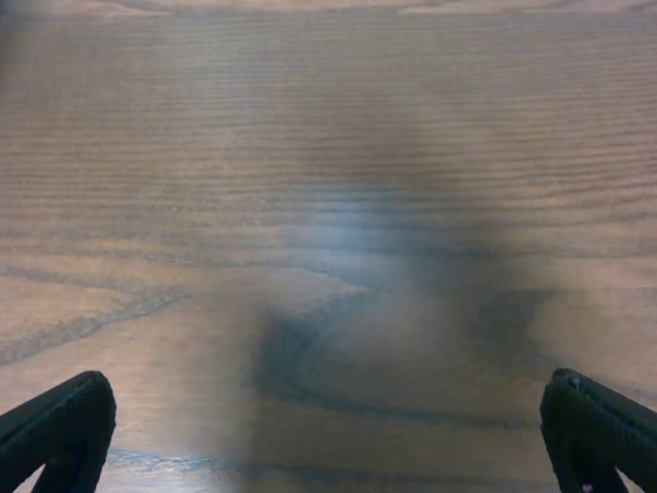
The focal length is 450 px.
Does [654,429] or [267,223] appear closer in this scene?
[654,429]

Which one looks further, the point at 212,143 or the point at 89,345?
the point at 212,143

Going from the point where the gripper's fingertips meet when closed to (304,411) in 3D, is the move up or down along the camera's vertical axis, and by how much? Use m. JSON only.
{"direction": "down", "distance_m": 0.028}

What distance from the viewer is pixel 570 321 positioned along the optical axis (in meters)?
0.185

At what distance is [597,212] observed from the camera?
0.208 meters

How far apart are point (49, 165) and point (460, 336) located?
0.208 m

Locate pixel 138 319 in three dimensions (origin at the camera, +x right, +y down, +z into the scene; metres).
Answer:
(-0.078, 0.030, 0.182)

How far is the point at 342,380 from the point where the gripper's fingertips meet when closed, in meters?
0.081

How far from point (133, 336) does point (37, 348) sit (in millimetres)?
38

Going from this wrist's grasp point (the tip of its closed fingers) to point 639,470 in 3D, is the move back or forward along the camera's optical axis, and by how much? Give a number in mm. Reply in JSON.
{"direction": "back", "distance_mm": 27}

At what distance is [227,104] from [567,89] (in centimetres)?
18.4

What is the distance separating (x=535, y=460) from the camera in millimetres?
162

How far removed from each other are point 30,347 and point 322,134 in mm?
160

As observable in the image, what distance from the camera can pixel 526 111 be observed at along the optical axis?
234 mm

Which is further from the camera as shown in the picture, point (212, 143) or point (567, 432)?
point (212, 143)

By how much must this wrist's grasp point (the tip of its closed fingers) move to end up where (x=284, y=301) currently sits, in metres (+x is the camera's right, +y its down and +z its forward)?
(-0.017, -0.011, 0.092)

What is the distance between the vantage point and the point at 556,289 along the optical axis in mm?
191

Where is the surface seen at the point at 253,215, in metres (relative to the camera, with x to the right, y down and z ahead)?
(-0.034, -0.014, 0.205)

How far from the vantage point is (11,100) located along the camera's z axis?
0.762ft

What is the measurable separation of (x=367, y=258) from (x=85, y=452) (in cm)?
13.3

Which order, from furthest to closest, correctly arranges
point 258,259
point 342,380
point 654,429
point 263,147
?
point 263,147 → point 258,259 → point 342,380 → point 654,429

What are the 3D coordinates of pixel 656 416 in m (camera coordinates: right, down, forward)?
(0.052, 0.027, 0.071)

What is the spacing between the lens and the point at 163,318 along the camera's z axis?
0.600ft

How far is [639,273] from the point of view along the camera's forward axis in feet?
0.639

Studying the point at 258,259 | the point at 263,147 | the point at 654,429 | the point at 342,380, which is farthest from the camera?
the point at 263,147

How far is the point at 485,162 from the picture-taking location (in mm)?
219

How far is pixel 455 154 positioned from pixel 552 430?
15.5 cm
